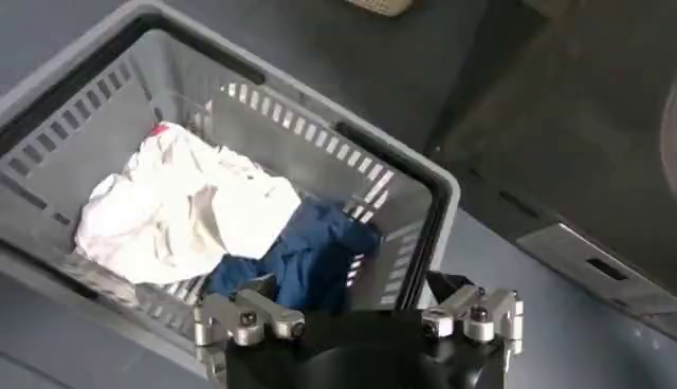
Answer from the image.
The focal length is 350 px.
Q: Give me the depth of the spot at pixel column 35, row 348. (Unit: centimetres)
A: 43.5 centimetres
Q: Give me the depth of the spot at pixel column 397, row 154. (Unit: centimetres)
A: 41.4 centimetres
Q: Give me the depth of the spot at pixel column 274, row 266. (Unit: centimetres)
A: 49.0 centimetres
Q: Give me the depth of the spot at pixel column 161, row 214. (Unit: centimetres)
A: 46.6 centimetres
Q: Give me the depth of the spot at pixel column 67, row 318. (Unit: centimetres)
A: 45.6 centimetres
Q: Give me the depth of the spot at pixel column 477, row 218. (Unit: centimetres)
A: 69.8 centimetres
